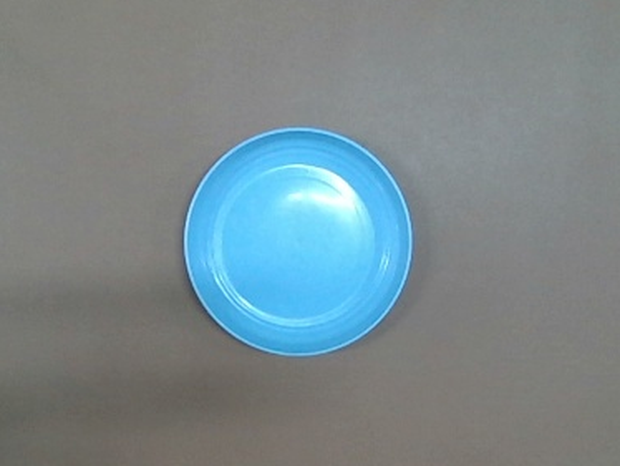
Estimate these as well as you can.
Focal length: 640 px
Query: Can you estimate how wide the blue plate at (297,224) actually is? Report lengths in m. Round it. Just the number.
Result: 0.20
